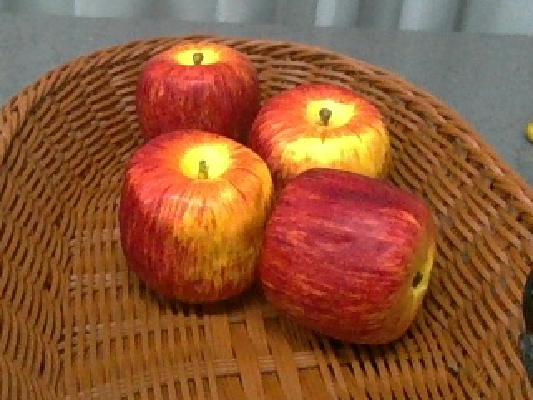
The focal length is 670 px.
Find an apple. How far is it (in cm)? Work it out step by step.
Location: (349, 239)
Opposite edges: (264, 234), (429, 279)
Apparent size = √((429 − 264)² + (279 − 234)²) = 171 px
True size ≈ 6.7 cm
Depth = focal length × true size / apparent size = 670 × 6.7 / 171 = 26.3 cm
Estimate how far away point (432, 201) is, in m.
0.324
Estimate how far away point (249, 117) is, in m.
0.356
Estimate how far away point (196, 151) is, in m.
0.286
